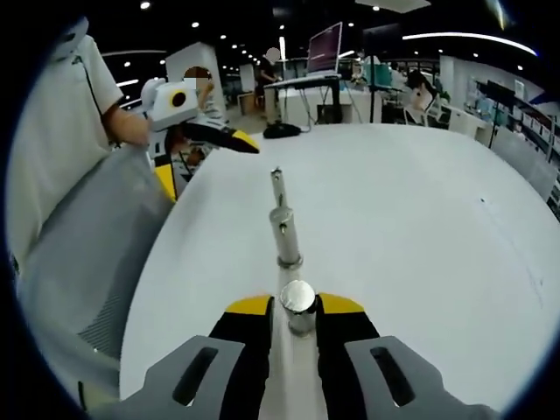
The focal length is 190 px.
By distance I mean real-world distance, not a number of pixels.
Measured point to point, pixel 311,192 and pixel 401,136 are 42.1 cm apart.
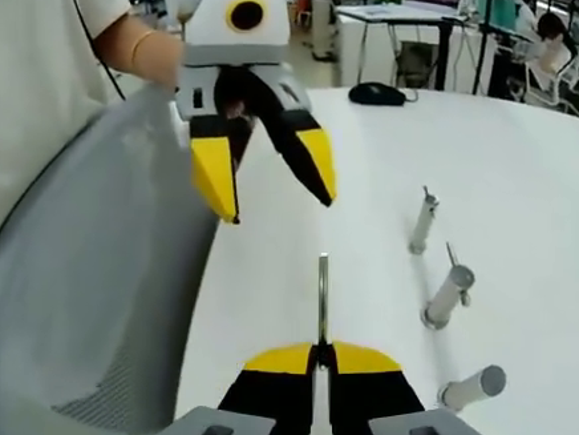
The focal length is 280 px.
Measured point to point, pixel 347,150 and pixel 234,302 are 25.5 cm apart.
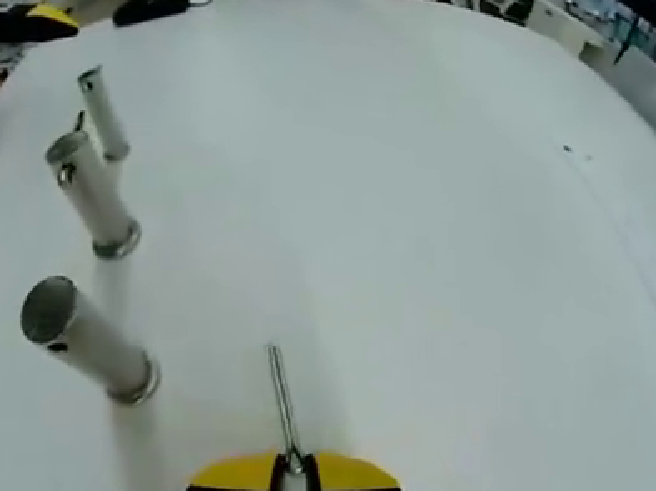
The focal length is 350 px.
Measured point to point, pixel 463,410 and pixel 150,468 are 12.9 cm apart.
